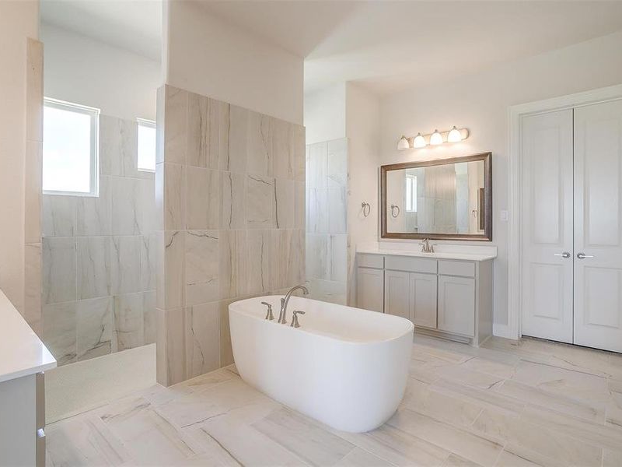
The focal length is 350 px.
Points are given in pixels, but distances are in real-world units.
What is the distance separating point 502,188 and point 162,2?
3.53 m

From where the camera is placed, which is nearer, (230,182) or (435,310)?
(230,182)

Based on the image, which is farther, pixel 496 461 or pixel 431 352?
pixel 431 352

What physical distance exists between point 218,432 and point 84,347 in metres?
1.89

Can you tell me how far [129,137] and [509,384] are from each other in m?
3.90

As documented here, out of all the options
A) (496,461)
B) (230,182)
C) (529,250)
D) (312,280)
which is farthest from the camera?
(312,280)

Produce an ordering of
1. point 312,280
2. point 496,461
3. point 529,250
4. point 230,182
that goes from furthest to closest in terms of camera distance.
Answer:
point 312,280 → point 529,250 → point 230,182 → point 496,461

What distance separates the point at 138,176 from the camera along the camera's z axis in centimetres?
344

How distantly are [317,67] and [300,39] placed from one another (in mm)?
571

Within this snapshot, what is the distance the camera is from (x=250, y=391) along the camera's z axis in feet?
8.07

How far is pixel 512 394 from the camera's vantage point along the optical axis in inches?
95.9

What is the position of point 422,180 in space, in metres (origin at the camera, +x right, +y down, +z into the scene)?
(1.34, -0.64, 4.19)

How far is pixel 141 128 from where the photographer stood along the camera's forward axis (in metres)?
3.52

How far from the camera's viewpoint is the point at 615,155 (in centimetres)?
309

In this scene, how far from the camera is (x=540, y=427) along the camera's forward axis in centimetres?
204

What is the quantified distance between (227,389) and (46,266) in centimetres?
189

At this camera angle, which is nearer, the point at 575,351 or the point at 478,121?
the point at 575,351

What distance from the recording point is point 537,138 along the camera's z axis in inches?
137

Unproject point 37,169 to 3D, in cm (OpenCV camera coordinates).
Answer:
(-159, -37, 201)

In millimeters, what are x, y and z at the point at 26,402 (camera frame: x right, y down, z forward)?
(-675, 402, 819)

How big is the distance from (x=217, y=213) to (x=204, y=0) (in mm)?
1578

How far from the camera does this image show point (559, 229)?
339cm

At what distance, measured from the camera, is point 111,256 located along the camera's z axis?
3.28 meters
